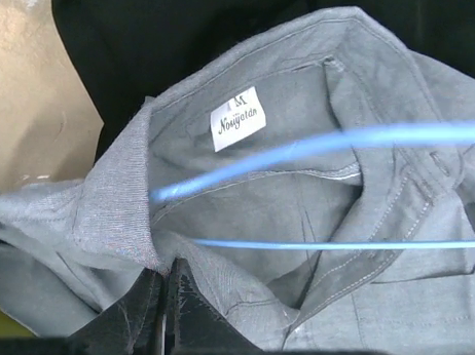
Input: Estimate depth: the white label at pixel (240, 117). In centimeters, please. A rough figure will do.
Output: 20 centimeters
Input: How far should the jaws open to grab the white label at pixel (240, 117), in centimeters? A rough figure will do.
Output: 3 centimeters
